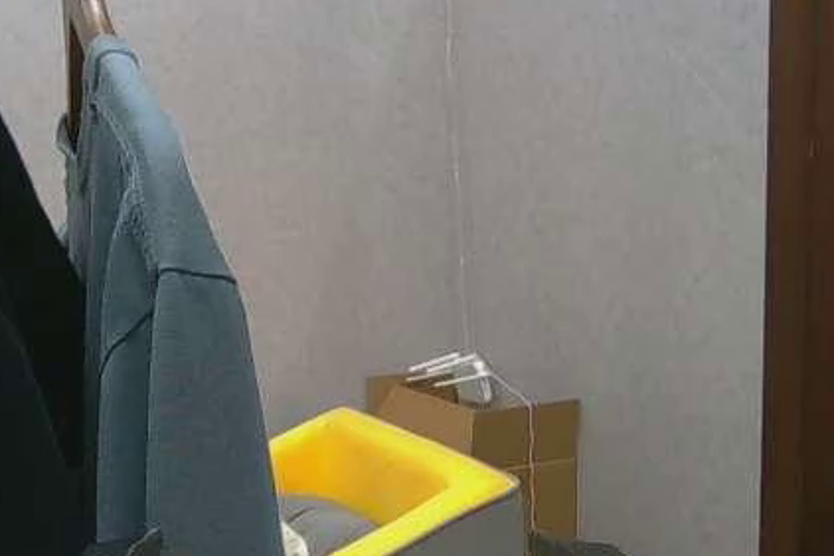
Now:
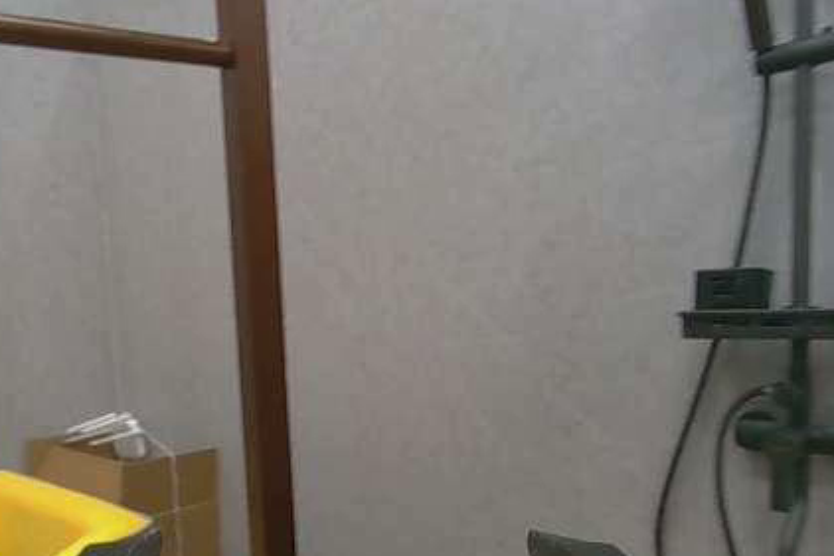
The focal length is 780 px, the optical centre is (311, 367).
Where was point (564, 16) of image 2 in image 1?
out of view
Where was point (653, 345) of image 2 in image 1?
out of view
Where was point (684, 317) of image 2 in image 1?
out of view
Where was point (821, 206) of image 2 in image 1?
out of view
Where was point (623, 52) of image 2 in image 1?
out of view
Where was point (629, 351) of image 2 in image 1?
out of view
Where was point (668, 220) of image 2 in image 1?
out of view
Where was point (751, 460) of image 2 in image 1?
out of view
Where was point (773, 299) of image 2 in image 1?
out of view
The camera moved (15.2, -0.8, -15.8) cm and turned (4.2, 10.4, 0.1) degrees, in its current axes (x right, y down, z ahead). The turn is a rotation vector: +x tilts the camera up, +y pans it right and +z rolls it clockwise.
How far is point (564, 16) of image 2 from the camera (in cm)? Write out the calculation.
Match in image 1: out of view, so can't triangulate
Depth by eye ~ 133.9 cm
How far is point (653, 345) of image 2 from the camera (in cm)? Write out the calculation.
Match in image 1: out of view, so can't triangulate
Depth by eye ~ 127.7 cm
